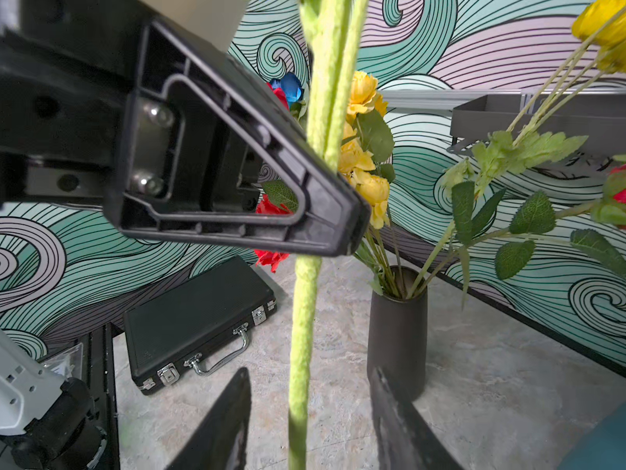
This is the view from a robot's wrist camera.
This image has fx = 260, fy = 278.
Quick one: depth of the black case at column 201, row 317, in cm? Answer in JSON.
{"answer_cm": 56.1}
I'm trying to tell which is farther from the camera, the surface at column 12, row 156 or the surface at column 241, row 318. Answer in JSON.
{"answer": "surface at column 241, row 318"}
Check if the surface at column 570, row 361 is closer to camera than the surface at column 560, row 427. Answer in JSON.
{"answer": false}
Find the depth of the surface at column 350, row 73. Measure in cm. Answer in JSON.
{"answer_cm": 7.5}
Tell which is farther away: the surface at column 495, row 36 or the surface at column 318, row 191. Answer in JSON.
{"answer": "surface at column 495, row 36"}
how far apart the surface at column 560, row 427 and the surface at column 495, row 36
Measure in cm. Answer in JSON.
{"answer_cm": 58.2}
